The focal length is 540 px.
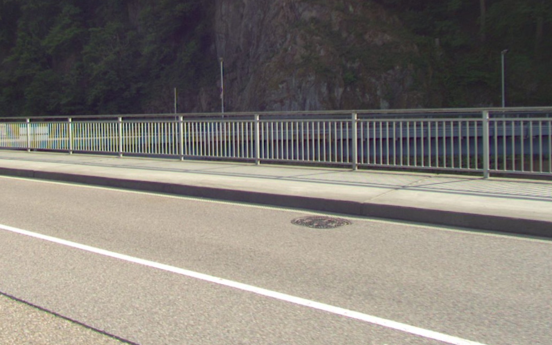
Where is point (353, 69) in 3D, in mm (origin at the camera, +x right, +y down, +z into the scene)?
(9236, -12277, 66568)

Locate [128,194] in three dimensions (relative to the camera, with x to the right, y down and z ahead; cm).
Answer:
(-278, 41, 992)

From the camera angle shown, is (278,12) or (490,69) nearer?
(490,69)

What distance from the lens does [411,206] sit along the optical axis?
25.4ft

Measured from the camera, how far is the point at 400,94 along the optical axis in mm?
64343

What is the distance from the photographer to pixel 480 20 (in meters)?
63.8

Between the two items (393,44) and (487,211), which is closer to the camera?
(487,211)

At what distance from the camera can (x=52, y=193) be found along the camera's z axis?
1027 cm

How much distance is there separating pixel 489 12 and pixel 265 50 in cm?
2838

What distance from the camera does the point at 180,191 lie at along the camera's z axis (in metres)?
9.88

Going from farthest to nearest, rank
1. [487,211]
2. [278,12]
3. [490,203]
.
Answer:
[278,12]
[490,203]
[487,211]

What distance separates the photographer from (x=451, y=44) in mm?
65059

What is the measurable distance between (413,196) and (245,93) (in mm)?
70559

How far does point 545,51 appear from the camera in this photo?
63.8 metres

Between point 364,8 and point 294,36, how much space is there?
979 cm

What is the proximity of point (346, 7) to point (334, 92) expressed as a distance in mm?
13110

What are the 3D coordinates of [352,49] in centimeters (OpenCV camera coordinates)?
(948, -1495, 6821)

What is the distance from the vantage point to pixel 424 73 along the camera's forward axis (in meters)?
64.6

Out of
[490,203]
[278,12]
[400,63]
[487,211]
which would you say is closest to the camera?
[487,211]

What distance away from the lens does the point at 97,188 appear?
35.0 ft

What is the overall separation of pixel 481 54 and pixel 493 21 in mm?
3785

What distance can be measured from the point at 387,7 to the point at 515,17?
16454 millimetres

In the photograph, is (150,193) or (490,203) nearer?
(490,203)
